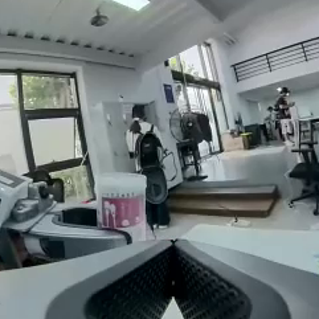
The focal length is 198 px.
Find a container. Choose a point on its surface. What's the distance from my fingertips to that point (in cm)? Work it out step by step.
Where the fingertips would meet: pixel (166, 235), depth: about 10.7 cm
Container: pixel (122, 204), depth: about 18.8 cm
Forward = object depth - fingertip depth = 18.8 - 10.7 = 8.1 cm
Right of the fingertips: about -4.9 cm
Down from the fingertips: about 0.9 cm
Straight-line distance = sqrt(forward^2 + right^2 + down^2) = sqrt(8.1^2 + (-4.9)^2 + 0.9^2) = 9.5 cm
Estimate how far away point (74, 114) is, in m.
3.02
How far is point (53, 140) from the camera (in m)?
2.76
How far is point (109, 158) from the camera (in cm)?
272.4
